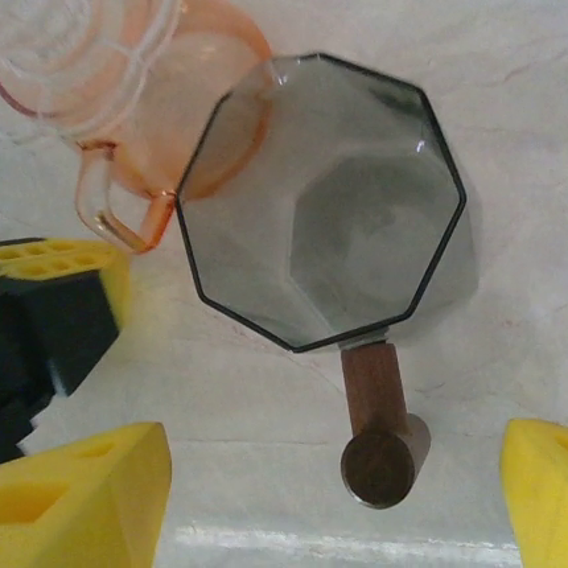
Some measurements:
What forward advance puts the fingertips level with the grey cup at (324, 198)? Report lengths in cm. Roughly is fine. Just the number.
16

